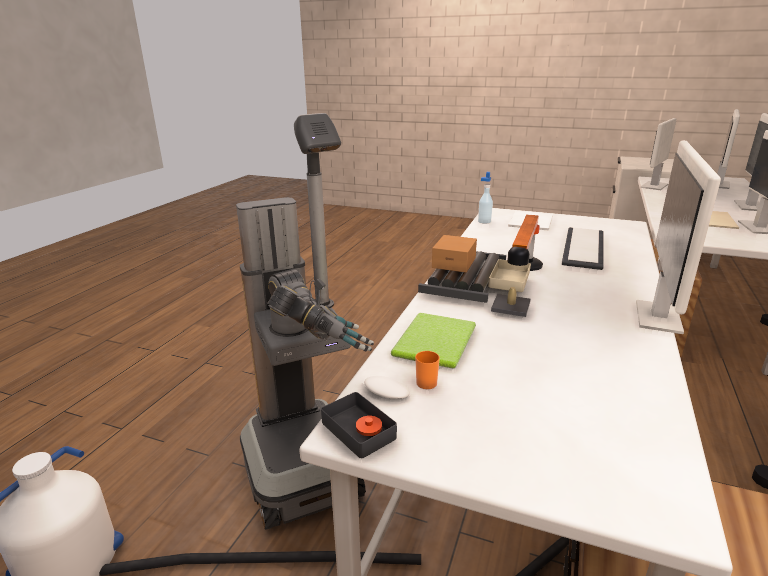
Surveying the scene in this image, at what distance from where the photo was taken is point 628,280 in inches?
87.00

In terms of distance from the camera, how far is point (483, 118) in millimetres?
5200

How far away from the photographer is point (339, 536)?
57.79 inches

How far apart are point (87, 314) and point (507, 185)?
4007mm

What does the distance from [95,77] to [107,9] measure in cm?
94.7

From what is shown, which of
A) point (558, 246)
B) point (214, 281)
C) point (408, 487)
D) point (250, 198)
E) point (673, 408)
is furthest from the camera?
point (250, 198)

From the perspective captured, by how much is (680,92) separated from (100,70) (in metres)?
7.062

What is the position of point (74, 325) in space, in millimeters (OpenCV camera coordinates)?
(-2104, 255, 3501)

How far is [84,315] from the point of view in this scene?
3.634 meters

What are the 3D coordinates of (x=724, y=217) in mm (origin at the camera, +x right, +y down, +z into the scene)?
(2038, -422, 3082)

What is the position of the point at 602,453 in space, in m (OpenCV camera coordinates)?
(0.536, 0.406, 1.264)

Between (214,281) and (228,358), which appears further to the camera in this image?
(214,281)

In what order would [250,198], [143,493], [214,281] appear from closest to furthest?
[143,493] < [214,281] < [250,198]

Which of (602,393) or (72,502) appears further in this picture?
(72,502)

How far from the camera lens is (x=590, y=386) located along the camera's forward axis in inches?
59.69

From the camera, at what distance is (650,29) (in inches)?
173.98

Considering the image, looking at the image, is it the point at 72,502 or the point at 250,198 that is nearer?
the point at 72,502

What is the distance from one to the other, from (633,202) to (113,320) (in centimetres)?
409.3

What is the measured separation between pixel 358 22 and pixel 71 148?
13.949 feet

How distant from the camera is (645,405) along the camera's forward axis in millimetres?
1433

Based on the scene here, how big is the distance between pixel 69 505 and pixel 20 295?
9.577 ft

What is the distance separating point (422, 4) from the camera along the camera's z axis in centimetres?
499.0

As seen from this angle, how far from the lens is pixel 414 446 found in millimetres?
1293
